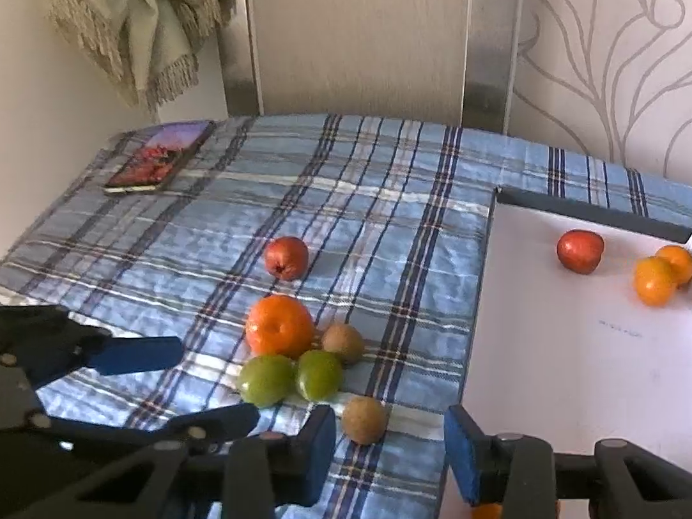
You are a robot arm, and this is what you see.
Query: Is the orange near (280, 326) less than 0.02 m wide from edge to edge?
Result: Nope
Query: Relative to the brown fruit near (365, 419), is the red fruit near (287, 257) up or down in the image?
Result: Up
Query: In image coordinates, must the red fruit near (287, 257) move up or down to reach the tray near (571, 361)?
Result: Down
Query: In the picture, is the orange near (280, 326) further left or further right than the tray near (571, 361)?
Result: Left
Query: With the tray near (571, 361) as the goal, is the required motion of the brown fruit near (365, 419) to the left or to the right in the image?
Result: Right
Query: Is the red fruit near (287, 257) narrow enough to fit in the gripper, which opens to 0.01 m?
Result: Nope
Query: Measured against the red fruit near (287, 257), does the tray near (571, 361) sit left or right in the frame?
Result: Right
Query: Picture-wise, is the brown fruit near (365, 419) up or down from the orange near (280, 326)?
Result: Down
